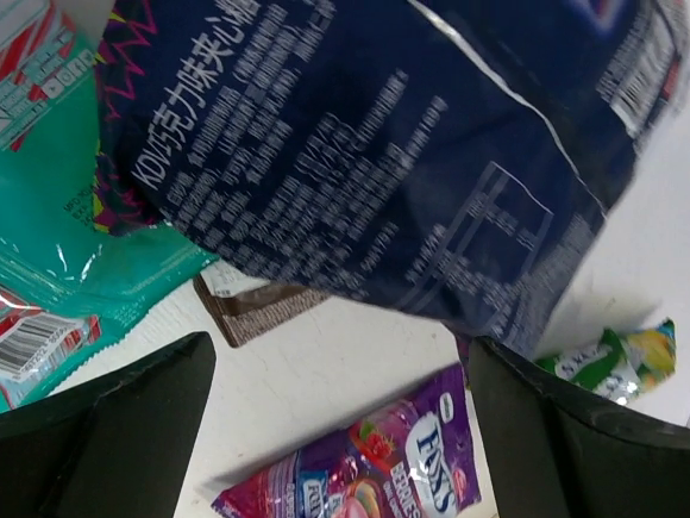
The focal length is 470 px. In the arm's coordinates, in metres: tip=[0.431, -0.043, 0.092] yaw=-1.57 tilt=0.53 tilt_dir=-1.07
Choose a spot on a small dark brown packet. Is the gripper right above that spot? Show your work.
Small dark brown packet: pixel (246, 306)
Spot straight below the gripper: (265, 236)
Error right in the image ≈ -0.016 m
Error up in the image ≈ -0.022 m
Image right, in the arm's axes = (cos(yaw), sin(yaw)) = (cos(-1.57), sin(-1.57)) = (0.001, -1.000)
Image up, in the arm's axes = (-sin(yaw), cos(yaw)) = (1.000, 0.001)
Move = error right × image right + error up × image up = -0.016 × (0.001, -1.000) + (-0.022) × (1.000, 0.001) = (-0.022, 0.016) m
New position = tip + move = (0.431, -0.043) + (-0.022, 0.016) = (0.409, -0.027) m
Distance to move = √((-0.022)² + 0.016²) = 0.027 m
Lined up (within 0.02 m)? 0.027 ≥ 0.02, so no
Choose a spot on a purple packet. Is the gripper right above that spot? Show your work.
Purple packet: pixel (368, 494)
Spot straight below the gripper: (265, 236)
Error right in the image ≈ 0.036 m
Error up in the image ≈ -0.183 m
Image right, in the arm's axes = (cos(yaw), sin(yaw)) = (cos(-1.57), sin(-1.57)) = (0.001, -1.000)
Image up, in the arm's axes = (-sin(yaw), cos(yaw)) = (1.000, 0.001)
Move = error right × image right + error up × image up = 0.036 × (0.001, -1.000) + (-0.183) × (1.000, 0.001) = (-0.183, -0.036) m
New position = tip + move = (0.431, -0.043) + (-0.183, -0.036) = (0.248, -0.079) m
Distance to move = √((-0.183)² + (-0.036)²) = 0.187 m
Lined up (within 0.02 m)? 0.187 ≥ 0.02, so no
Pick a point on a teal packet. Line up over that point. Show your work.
Teal packet: pixel (69, 286)
Spot straight below the gripper: (265, 236)
Error right in the image ≈ -0.073 m
Error up in the image ≈ 0.013 m (as if seen from straight overhead; perspective puts the point's pixel below the landing spot)
Image right, in the arm's axes = (cos(yaw), sin(yaw)) = (cos(-1.57), sin(-1.57)) = (0.001, -1.000)
Image up, in the arm's axes = (-sin(yaw), cos(yaw)) = (1.000, 0.001)
Move = error right × image right + error up × image up = -0.073 × (0.001, -1.000) + 0.013 × (1.000, 0.001) = (0.013, 0.073) m
New position = tip + move = (0.431, -0.043) + (0.013, 0.073) = (0.444, 0.030) m
Distance to move = √(0.013² + 0.073²) = 0.074 m
Lined up before the move (within 0.02 m)? 0.074 ≥ 0.02, so no
